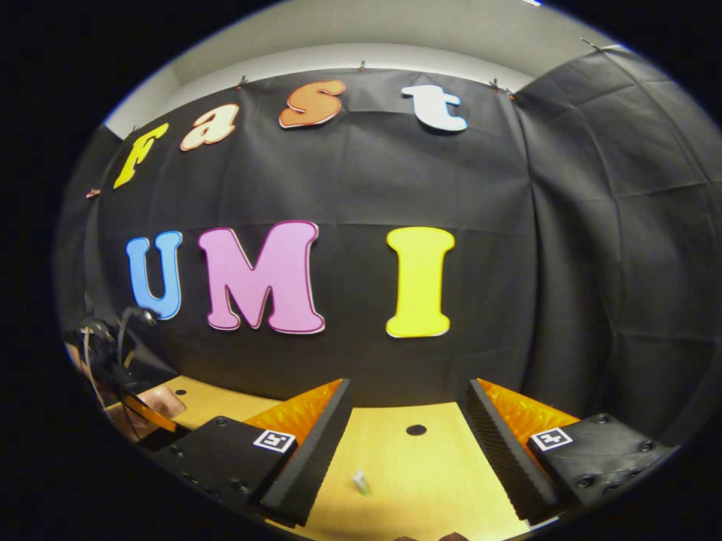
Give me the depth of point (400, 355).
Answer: About 58.4 centimetres from the camera.
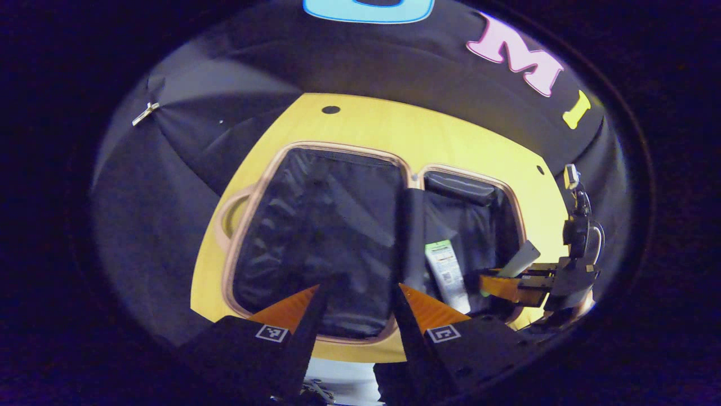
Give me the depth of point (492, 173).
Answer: About 40.7 centimetres from the camera.
